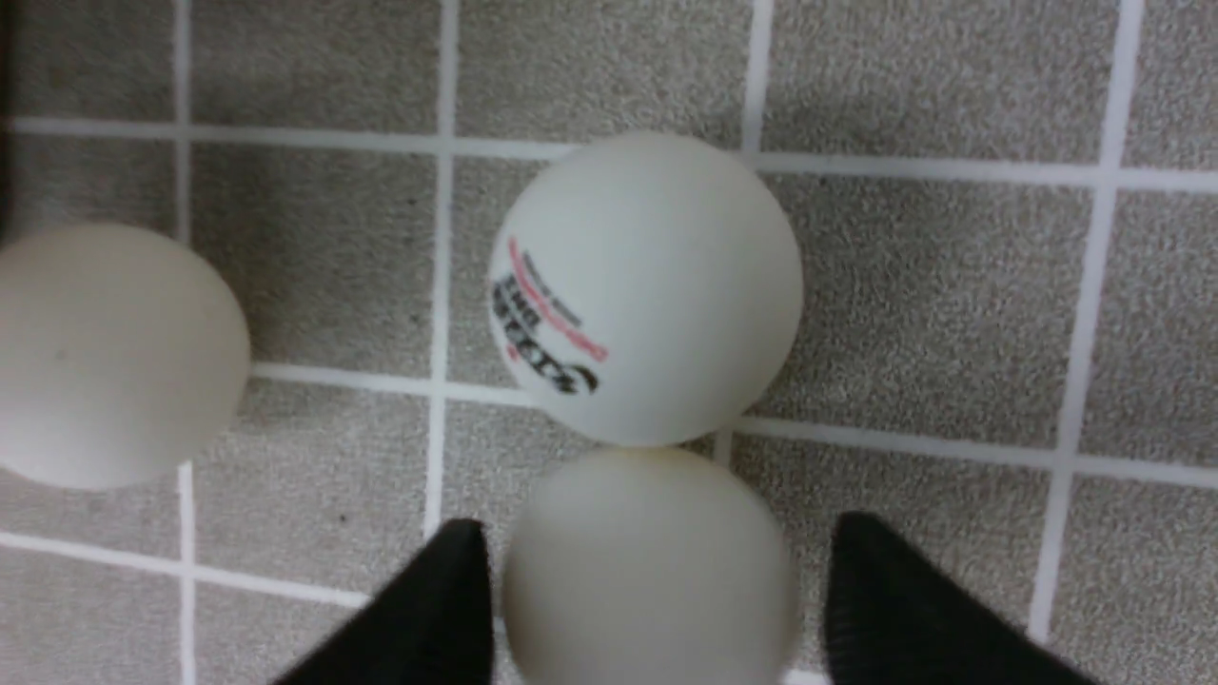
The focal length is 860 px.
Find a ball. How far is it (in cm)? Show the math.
Position in the image: (649, 269)
Opposite edges: (508, 365), (783, 215)
Size in pixels = √((783 - 508)² + (365 - 215)²) = 313 px
Actual size ≈ 3.8 cm
Distance = focal length × actual size / size in pixels = 860 × 3.8 / 313 = 10.4 cm
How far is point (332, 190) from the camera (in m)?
0.14
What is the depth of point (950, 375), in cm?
12.7
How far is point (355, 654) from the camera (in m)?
0.08
